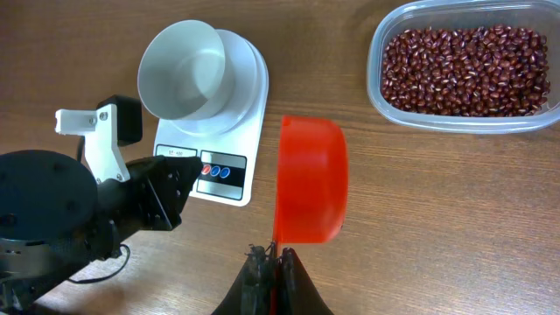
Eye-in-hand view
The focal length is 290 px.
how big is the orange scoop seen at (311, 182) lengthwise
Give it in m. Looks like 0.045 meters.
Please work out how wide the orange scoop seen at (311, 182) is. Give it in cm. Approximately 2.5 centimeters.
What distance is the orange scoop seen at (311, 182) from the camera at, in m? Close to 0.094 meters.
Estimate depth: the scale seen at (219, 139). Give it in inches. Close to 14.4 inches.
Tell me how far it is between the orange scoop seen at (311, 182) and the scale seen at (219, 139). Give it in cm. Best guess: 28.7 centimeters.
